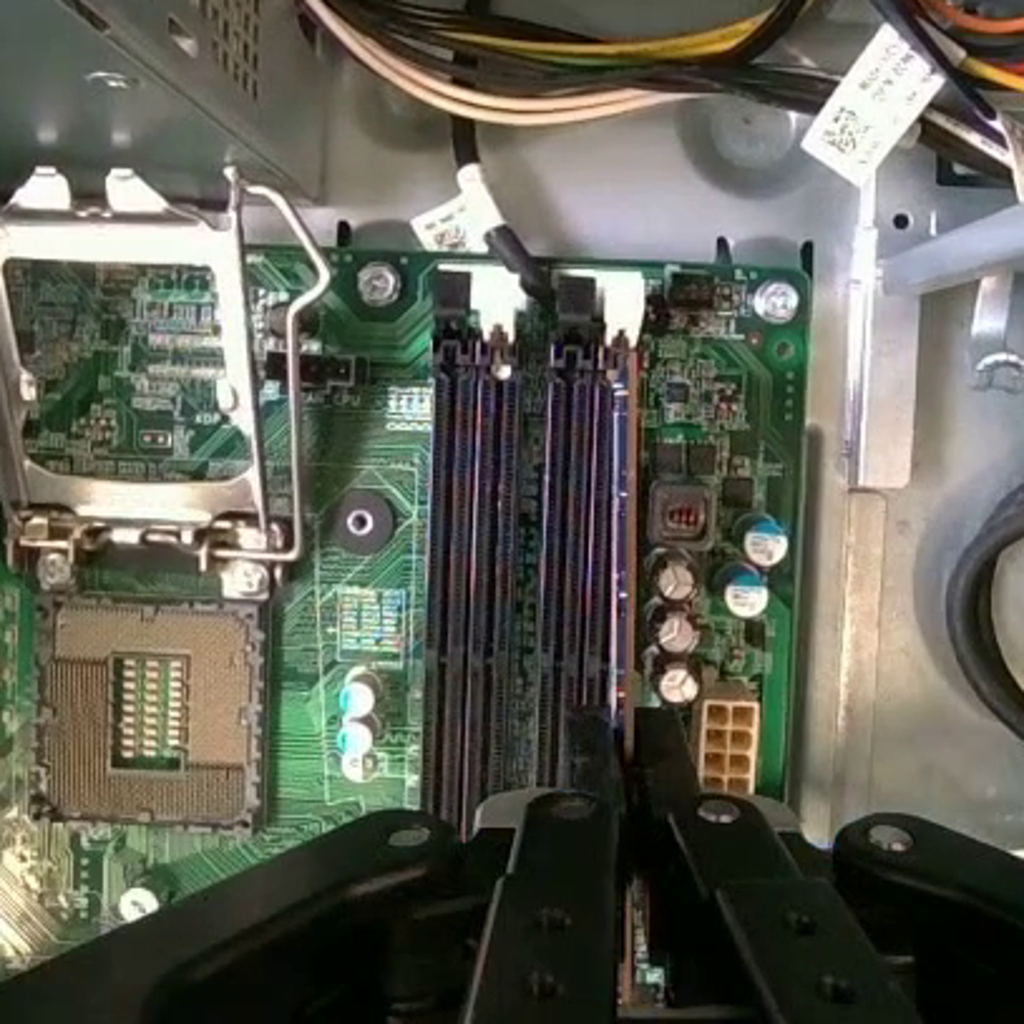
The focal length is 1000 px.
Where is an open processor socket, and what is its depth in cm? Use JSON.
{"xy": [129, 698], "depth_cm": 18.4}
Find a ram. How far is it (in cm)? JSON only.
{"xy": [622, 574], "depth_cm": 17.2}
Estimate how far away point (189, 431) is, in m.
0.183
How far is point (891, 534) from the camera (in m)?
0.198
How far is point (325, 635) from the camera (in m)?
0.184
